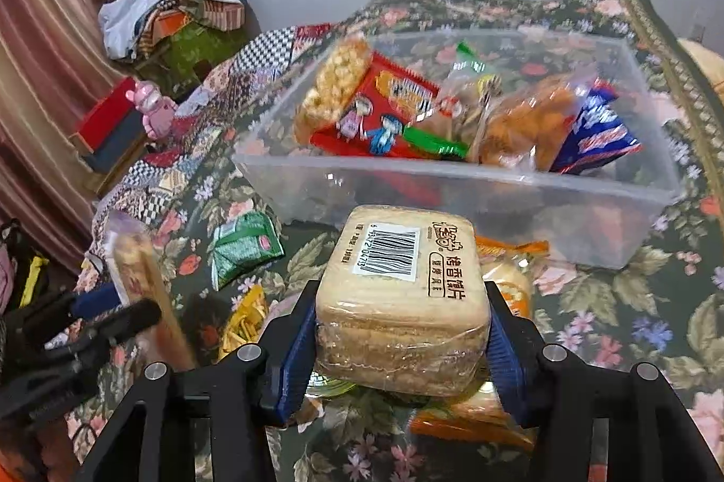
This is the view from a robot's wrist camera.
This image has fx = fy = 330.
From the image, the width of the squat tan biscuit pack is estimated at 5 centimeters.
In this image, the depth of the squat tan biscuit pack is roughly 10 centimeters.
